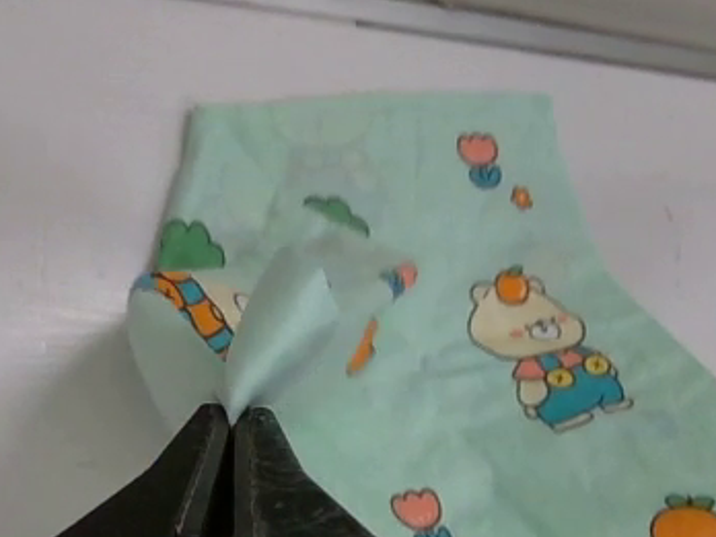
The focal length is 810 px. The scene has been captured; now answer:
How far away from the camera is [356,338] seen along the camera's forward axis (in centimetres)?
46.7

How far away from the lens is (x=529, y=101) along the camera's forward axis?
0.599 metres

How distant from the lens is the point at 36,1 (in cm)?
44.5

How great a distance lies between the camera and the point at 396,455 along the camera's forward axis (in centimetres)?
46.4

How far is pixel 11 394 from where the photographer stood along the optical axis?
0.381 meters

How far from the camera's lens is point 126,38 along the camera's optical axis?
1.526 feet

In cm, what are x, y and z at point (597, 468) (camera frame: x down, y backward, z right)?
(12.0, -49.4, 14.3)

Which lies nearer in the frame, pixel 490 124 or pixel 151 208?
pixel 151 208

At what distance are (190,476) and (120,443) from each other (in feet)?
1.055

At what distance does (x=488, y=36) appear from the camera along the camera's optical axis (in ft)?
1.976

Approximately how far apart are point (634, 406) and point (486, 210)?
0.515 ft

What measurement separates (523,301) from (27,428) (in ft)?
1.061

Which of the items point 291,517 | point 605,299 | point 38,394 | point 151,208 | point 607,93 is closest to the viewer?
point 291,517

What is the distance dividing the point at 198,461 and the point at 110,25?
410 millimetres

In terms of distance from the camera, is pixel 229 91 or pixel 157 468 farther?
pixel 229 91

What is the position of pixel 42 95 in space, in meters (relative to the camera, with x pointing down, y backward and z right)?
(-0.095, -0.431, -0.173)

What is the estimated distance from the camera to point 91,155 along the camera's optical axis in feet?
1.427

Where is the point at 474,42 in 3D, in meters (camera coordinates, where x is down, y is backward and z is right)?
(-0.158, -0.594, 0.080)

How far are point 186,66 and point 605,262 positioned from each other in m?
0.320

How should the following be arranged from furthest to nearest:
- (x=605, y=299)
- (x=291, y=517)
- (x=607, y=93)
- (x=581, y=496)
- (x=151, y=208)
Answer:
(x=607, y=93), (x=605, y=299), (x=581, y=496), (x=151, y=208), (x=291, y=517)

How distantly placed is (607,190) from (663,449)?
20.0cm

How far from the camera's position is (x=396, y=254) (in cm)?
50.6

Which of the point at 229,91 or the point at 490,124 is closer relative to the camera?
the point at 229,91
